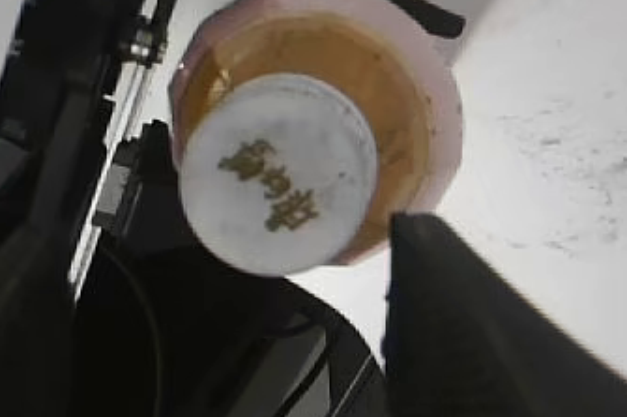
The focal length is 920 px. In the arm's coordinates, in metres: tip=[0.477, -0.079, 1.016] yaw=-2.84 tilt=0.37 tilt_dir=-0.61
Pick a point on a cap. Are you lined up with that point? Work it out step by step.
Cap: at (276, 171)
Where the gripper would land: (259, 240)
Gap right in the picture ≈ 0.003 m
Gap up in the picture ≈ 0.012 m
Picture right, in the arm's axes = (cos(yaw), sin(yaw)) = (cos(-2.84), sin(-2.84)) = (-0.955, -0.297)
Picture up, in the arm's axes = (-sin(yaw), cos(yaw)) = (0.297, -0.955)
Move = gap right × picture right + gap up × picture up = 0.003 × (-0.955, -0.297) + 0.012 × (0.297, -0.955) = (0.001, -0.012) m
Goal = tip + move = (0.477, -0.079) + (0.001, -0.012) = (0.478, -0.091) m
Length of the move = √(0.001² + (-0.012)²) = 0.012 m
Lined up (within 0.02 m)? 0.012 < 0.02, so yes
